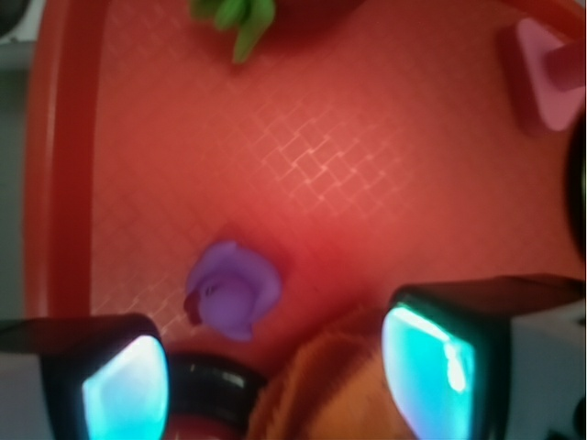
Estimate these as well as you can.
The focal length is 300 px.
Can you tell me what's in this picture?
A robot gripper with two glowing blue-green fingertips is over a red tray that holds a small purple object, something fuzzy and orange, and parts of green, pink and black items.
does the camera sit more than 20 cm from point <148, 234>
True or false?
false
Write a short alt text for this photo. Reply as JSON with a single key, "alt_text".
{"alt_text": "Wrist camera view of a red tray holding a small purple object and other colourful items, with two glowing gripper fingers at the bottom"}
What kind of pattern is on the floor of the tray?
It has a woven, basket-like crosshatch pattern.
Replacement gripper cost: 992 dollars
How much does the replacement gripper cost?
The replacement gripper costs 992 dollars.
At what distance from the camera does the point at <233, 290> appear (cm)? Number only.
9.2
